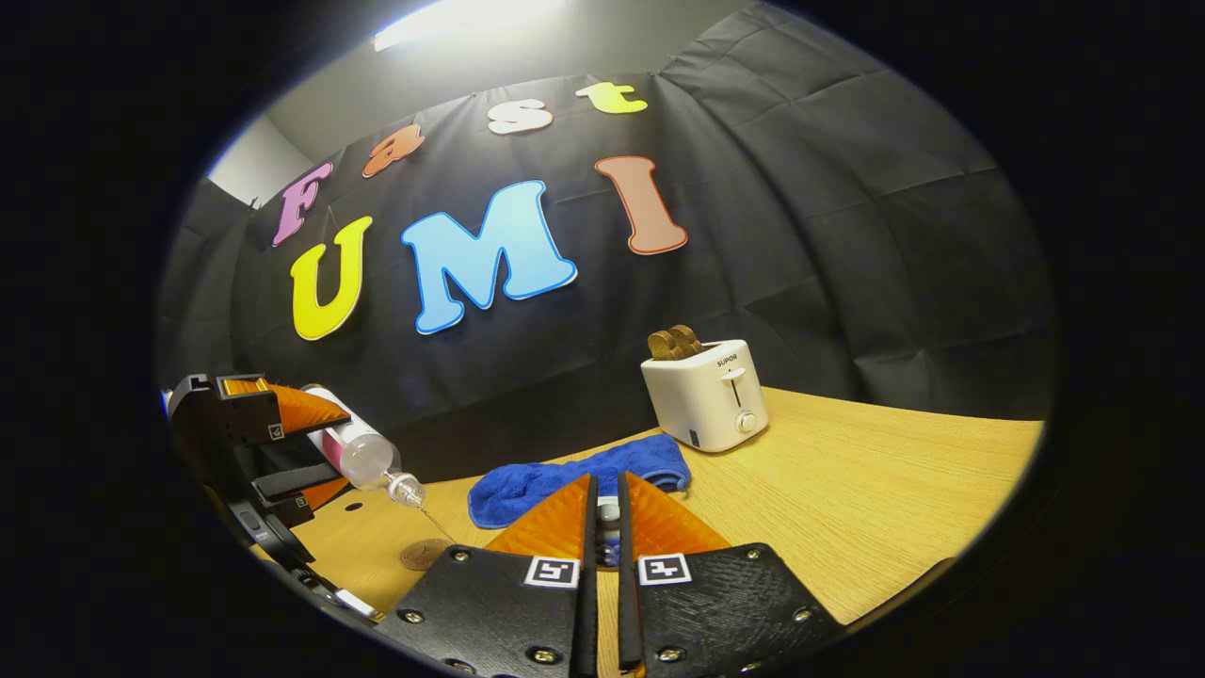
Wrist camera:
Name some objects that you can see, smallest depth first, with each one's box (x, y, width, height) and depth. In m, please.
- blue cloth: [468, 434, 222, 95]; 0.369 m
- white toaster: [641, 340, 127, 112]; 0.369 m
- blue letter M: [401, 180, 176, 154]; 0.581 m

